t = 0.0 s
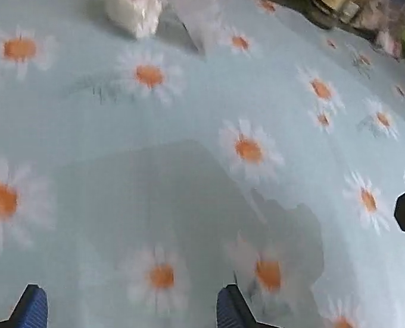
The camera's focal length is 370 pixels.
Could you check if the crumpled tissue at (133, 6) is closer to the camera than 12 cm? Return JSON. {"estimate": false}
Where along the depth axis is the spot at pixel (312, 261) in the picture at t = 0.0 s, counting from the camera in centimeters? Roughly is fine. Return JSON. {"estimate_cm": 25}
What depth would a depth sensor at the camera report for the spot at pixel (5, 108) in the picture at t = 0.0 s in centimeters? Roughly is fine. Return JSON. {"estimate_cm": 22}
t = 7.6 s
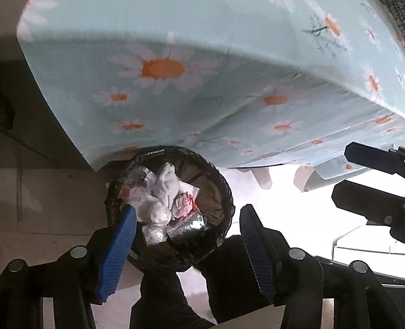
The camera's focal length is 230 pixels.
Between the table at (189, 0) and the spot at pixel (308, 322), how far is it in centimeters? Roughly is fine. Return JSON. {"estimate_cm": 15}
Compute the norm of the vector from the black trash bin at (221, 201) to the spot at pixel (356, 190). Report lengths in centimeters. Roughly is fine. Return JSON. {"estimate_cm": 39}
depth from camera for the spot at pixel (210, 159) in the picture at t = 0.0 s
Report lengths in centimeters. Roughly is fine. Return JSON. {"estimate_cm": 27}
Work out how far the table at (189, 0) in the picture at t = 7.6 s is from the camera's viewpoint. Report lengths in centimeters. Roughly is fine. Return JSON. {"estimate_cm": 10}
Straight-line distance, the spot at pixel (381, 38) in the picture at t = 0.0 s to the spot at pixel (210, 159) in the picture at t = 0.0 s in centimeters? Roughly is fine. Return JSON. {"estimate_cm": 48}
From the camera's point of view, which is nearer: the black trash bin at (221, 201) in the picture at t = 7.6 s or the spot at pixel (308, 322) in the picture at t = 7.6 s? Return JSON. {"estimate": "spot at pixel (308, 322) in the picture at t = 7.6 s"}
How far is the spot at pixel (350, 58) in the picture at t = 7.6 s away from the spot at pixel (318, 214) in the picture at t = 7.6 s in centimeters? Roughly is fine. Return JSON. {"estimate_cm": 134}
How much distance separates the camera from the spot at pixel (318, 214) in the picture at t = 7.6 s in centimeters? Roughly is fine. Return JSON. {"estimate_cm": 129}
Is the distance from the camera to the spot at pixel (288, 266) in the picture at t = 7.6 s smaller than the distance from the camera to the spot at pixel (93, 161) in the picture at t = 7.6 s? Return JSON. {"estimate": true}
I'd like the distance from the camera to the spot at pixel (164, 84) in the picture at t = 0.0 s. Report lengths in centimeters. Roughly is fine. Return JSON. {"estimate_cm": 29}
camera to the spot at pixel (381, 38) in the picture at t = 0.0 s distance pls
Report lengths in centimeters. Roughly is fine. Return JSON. {"estimate_cm": 56}
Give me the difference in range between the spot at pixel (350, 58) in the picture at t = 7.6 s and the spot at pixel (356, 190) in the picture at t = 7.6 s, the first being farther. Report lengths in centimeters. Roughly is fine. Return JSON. {"estimate_cm": 6}
